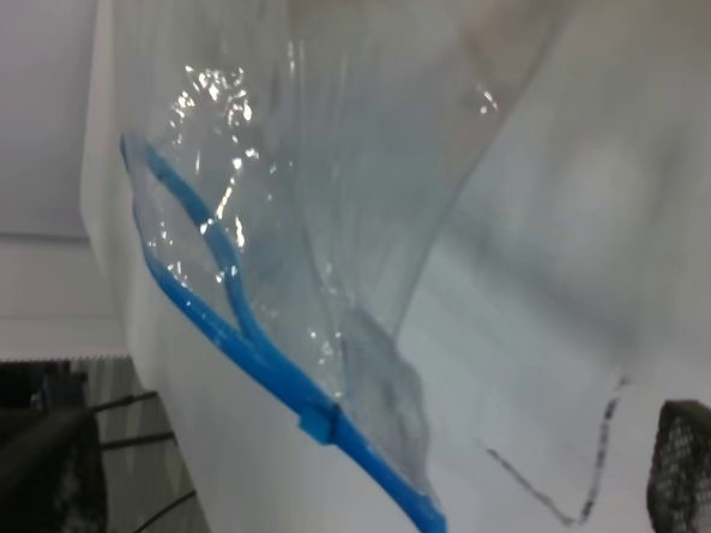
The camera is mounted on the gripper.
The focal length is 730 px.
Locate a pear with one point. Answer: pear not found
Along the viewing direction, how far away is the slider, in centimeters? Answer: 17.7 centimeters
